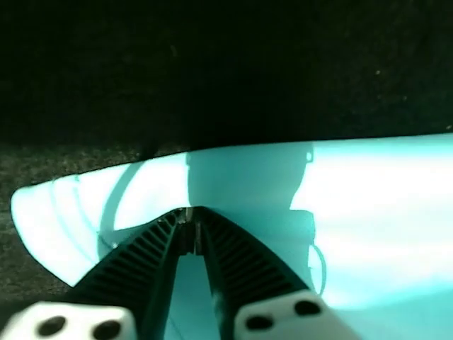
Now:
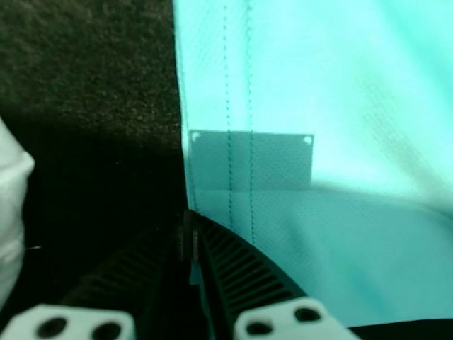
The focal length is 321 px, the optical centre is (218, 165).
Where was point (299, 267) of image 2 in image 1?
out of view
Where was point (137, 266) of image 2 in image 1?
on the gripper
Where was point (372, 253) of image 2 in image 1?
out of view
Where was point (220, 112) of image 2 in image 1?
hidden
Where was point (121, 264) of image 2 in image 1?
on the gripper
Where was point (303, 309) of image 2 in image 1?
on the gripper
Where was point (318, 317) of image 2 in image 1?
on the gripper
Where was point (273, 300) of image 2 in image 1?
on the gripper
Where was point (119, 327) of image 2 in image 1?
on the gripper
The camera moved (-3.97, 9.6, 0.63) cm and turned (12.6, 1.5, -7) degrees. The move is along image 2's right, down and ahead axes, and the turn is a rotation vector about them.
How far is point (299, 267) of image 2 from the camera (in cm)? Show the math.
In image 1: out of view, so can't triangulate
Estimated depth ≈ 13.4 cm
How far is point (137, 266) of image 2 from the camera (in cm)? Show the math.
In image 1: it moves with the camera, so can't triangulate
Estimated depth ≈ 9.3 cm
